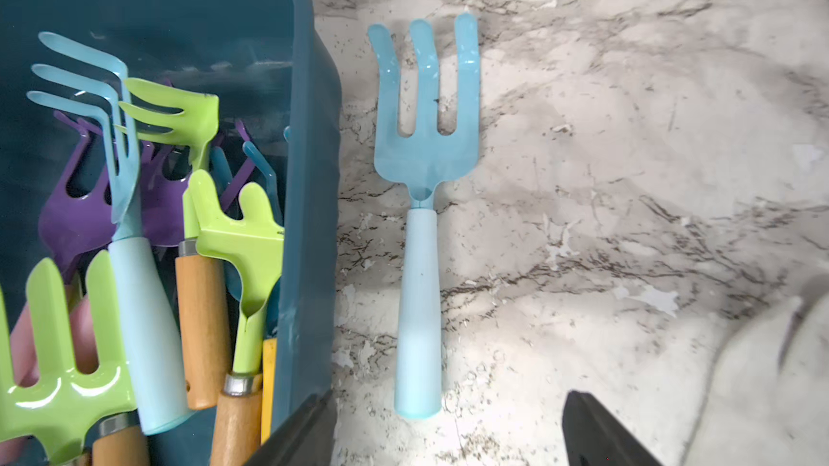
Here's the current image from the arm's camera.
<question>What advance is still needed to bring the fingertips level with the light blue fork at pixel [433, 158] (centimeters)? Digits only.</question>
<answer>12.8</answer>
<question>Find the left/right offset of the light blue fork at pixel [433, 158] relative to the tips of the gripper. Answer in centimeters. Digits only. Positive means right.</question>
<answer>-0.6</answer>
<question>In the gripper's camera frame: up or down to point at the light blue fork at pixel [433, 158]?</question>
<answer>up</answer>
